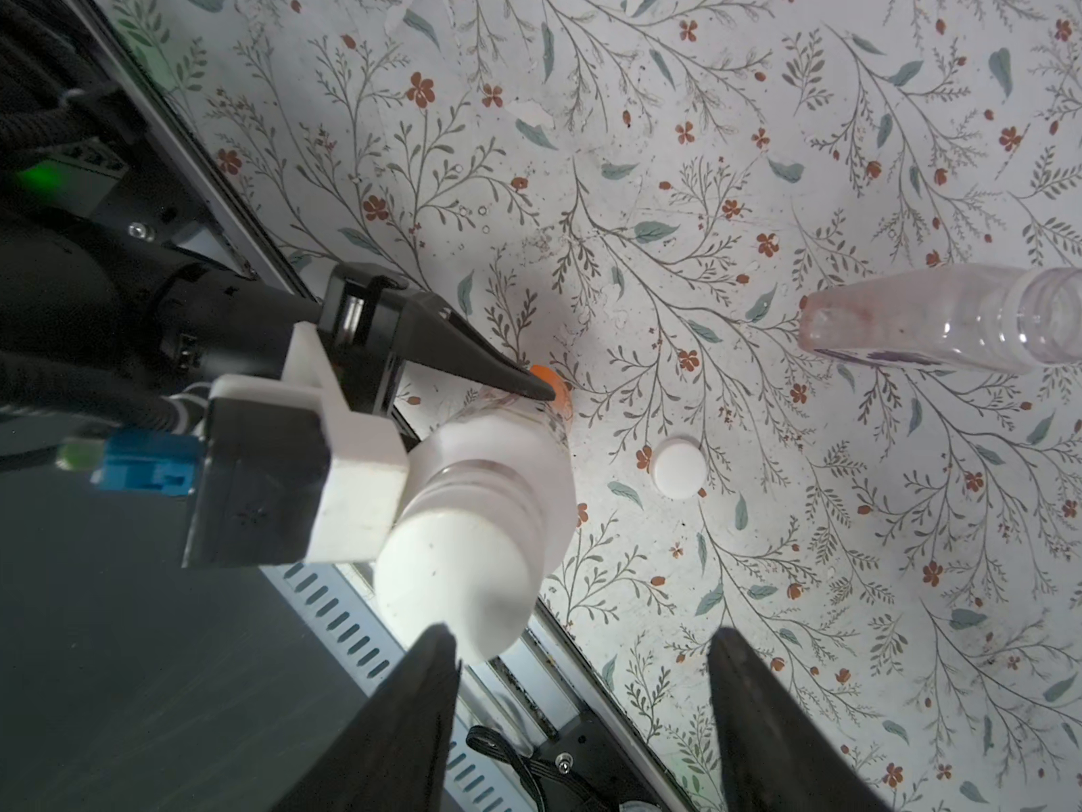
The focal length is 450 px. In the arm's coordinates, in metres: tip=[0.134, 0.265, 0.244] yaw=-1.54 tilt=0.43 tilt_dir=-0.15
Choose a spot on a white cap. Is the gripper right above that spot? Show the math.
White cap: at (453, 569)
Spot straight below the gripper: (568, 536)
Offset right in the image ≈ -0.033 m
Offset up in the image ≈ 0.006 m (measured parallel to the ground, though from here the point appears below the landing spot)
Image right, in the arm's axes = (cos(yaw), sin(yaw)) = (cos(-1.54), sin(-1.54)) = (0.031, -1.000)
Image up, in the arm's axes = (-sin(yaw), cos(yaw)) = (1.000, 0.031)
Move = offset right * image right + offset up * image up = -0.033 * (0.031, -1.000) + 0.006 * (1.000, 0.031) = (0.005, 0.033) m
New position = tip + move = (0.134, 0.265) + (0.005, 0.033) = (0.139, 0.298) m
Length of the move = sqrt(0.005^2 + 0.033^2) = 0.033 m
Lined up (within 0.02 m)? 0.033 >= 0.02, so no
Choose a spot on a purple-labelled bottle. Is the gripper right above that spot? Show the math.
Purple-labelled bottle: at (958, 331)
Spot straight below the gripper: (568, 536)
Offset right in the image ≈ 0.184 m
Offset up in the image ≈ 0.075 m
Image right, in the arm's axes = (cos(yaw), sin(yaw)) = (cos(-1.54), sin(-1.54)) = (0.031, -1.000)
Image up, in the arm's axes = (-sin(yaw), cos(yaw)) = (1.000, 0.031)
Move = offset right * image right + offset up * image up = 0.184 * (0.031, -1.000) + 0.075 * (1.000, 0.031) = (0.081, -0.182) m
New position = tip + move = (0.134, 0.265) + (0.081, -0.182) = (0.215, 0.083) m
Length of the move = sqrt(0.081^2 + (-0.182)^2) = 0.199 m
Lined up (within 0.02 m)? 0.199 >= 0.02, so no
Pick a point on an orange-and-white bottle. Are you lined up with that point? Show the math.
Orange-and-white bottle: at (500, 450)
Spot straight below the gripper: (568, 536)
Offset right in the image ≈ -0.024 m
Offset up in the image ≈ 0.031 m
Image right, in the arm's axes = (cos(yaw), sin(yaw)) = (cos(-1.54), sin(-1.54)) = (0.031, -1.000)
Image up, in the arm's axes = (-sin(yaw), cos(yaw)) = (1.000, 0.031)
Move = offset right * image right + offset up * image up = -0.024 * (0.031, -1.000) + 0.031 * (1.000, 0.031) = (0.030, 0.025) m
New position = tip + move = (0.134, 0.265) + (0.030, 0.025) = (0.164, 0.290) m
Length of the move = sqrt(0.030^2 + 0.025^2) = 0.039 m
Lined up (within 0.02 m)? 0.039 >= 0.02, so no
